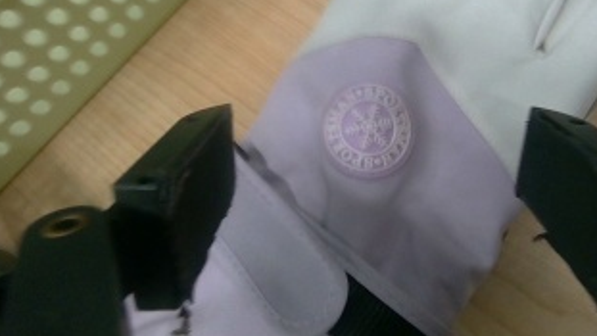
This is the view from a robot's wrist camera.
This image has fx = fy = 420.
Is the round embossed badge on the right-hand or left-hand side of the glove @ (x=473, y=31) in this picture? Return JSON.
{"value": "left"}
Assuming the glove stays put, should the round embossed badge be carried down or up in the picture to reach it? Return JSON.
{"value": "up"}
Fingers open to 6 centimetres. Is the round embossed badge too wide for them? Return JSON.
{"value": false}
